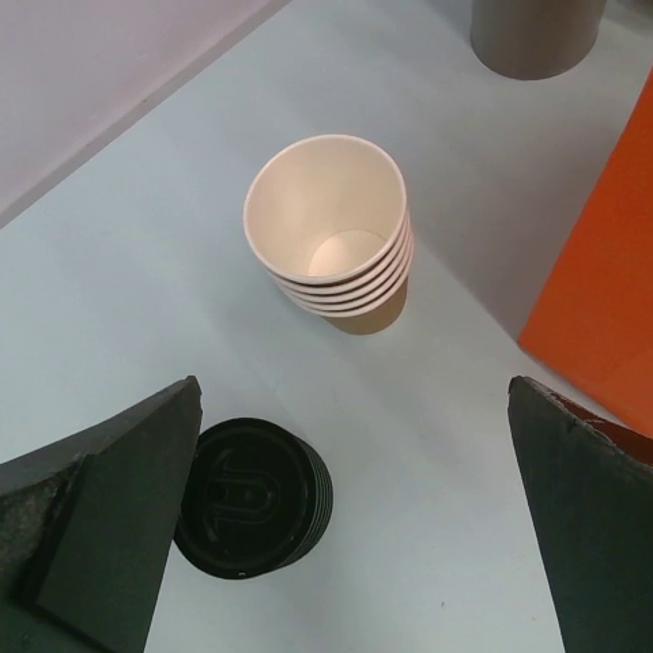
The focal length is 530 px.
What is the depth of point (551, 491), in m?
0.117
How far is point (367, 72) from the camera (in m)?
0.474
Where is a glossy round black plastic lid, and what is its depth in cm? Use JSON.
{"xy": [259, 493], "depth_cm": 31.5}
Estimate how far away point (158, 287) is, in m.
0.445
